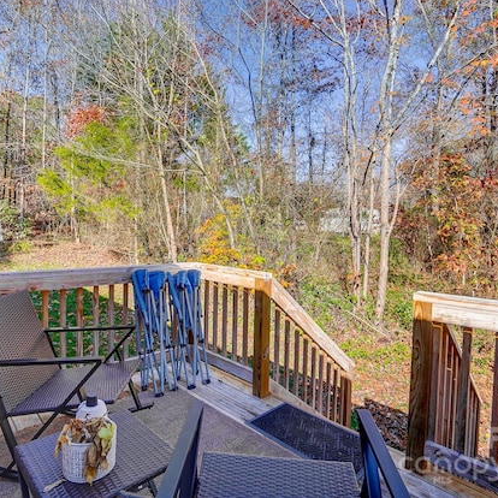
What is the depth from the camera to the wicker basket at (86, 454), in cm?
139.9
